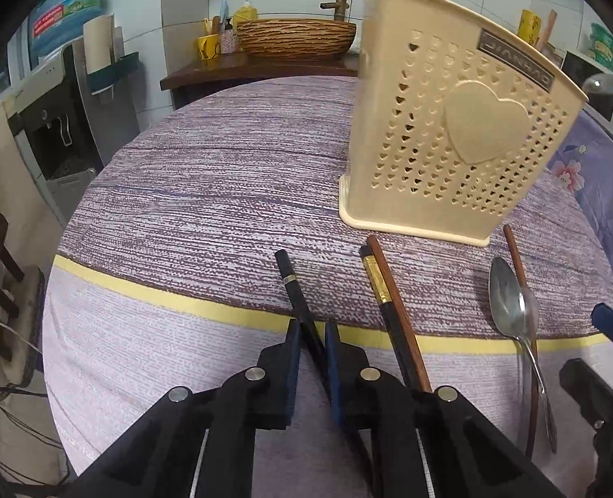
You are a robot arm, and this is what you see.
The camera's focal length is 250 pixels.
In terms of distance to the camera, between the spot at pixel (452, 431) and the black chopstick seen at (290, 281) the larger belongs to the black chopstick seen at (290, 281).
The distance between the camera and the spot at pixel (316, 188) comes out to 20 centimetres.
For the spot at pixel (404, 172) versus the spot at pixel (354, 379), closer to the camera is the spot at pixel (354, 379).
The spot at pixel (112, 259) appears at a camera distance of 15 centimetres.
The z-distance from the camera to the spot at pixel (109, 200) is 19 centimetres.
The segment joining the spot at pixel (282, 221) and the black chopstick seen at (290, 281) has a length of 5 centimetres.
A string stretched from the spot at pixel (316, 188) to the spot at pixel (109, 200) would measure 20 centimetres.
